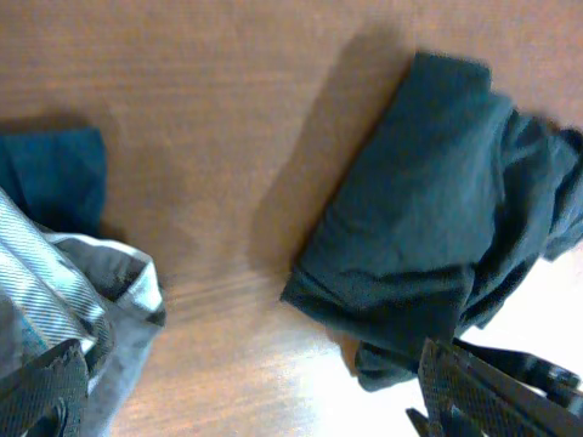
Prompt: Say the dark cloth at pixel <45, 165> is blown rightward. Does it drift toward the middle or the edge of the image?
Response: the middle

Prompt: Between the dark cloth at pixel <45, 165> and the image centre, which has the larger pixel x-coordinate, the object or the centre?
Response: the centre

